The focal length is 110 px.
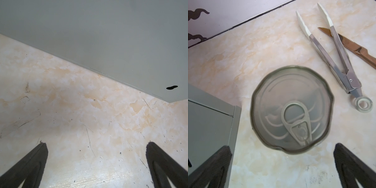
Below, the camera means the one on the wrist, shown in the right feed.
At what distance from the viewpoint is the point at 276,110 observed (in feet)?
0.68

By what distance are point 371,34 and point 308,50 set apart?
0.429ft

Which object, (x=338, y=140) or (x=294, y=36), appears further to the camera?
(x=294, y=36)

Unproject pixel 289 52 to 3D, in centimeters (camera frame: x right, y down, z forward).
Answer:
(1.7, -9.3, 25.4)

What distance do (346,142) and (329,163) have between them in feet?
0.13

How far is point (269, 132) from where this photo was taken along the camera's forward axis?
19.7 cm

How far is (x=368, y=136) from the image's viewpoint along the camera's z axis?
0.530 feet

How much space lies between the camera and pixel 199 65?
0.31 metres

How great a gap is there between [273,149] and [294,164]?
3.8cm

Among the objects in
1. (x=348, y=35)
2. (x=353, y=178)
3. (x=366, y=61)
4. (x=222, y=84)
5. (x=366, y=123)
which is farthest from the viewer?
(x=222, y=84)

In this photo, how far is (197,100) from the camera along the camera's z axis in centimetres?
13.8

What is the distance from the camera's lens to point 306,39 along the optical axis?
256 millimetres

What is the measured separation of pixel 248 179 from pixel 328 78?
214mm

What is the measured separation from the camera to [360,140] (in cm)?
16.2

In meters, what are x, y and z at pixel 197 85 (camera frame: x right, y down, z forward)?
(-0.226, -0.021, 0.285)

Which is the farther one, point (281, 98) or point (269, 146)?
point (281, 98)

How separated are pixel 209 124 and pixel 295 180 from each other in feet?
0.47

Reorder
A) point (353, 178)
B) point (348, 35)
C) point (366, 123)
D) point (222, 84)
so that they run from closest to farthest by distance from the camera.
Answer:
point (353, 178), point (366, 123), point (348, 35), point (222, 84)

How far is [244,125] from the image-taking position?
0.698ft

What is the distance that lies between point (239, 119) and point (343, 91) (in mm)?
204

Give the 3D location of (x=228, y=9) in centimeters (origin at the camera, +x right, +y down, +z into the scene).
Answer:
(-17.8, -26.3, 34.6)

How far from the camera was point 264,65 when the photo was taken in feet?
0.84

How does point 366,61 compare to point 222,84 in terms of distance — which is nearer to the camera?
point 366,61
